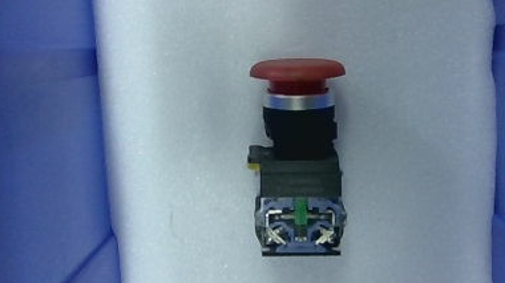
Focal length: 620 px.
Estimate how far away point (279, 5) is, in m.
0.266
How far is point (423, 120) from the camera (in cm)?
27.0
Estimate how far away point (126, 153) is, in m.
0.275
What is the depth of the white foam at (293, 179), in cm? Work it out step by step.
True span ≈ 17.0 cm
Endpoints: (111, 190), (493, 169)
Span in pixels = √((493 - 111)² + (190 - 169)²) = 383 px
Distance from the camera = focal length · true span / span in pixels = 620 · 17.0 / 383 = 27.5 cm
